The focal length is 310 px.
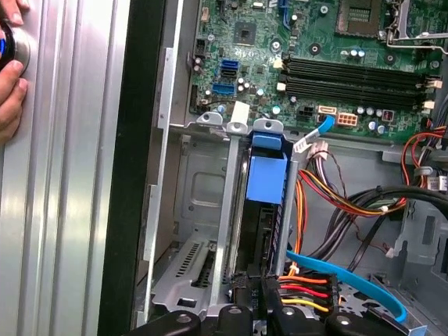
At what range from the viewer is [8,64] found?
330 millimetres

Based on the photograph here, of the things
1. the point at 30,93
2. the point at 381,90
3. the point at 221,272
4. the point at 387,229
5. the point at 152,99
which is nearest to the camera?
the point at 152,99

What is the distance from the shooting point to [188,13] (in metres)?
0.288

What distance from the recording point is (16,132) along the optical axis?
35.9 cm

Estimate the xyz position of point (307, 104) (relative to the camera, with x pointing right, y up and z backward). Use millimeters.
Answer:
(85, 65, -314)

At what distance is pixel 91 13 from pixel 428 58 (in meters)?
0.357

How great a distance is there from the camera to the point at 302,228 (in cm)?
27.0

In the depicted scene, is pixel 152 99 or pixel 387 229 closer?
pixel 152 99

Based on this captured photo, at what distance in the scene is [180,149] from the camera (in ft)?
1.094

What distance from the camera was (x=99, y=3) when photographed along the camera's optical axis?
0.343 meters

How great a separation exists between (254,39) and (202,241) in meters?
0.218

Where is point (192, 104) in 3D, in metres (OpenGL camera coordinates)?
(-0.032, 0.066, -0.321)

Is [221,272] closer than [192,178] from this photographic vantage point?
Yes

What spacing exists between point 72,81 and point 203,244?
0.233 metres

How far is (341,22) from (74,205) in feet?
1.149

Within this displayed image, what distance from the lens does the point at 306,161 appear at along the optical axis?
0.327m

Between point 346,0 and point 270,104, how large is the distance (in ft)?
0.417

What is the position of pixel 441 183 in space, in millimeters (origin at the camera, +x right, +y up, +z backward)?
(194, -14, -268)

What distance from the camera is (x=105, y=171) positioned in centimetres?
35.3

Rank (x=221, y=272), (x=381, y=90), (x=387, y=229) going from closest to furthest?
(x=221, y=272), (x=381, y=90), (x=387, y=229)

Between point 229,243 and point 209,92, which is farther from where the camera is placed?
point 209,92

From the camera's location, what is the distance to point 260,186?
7.21 inches
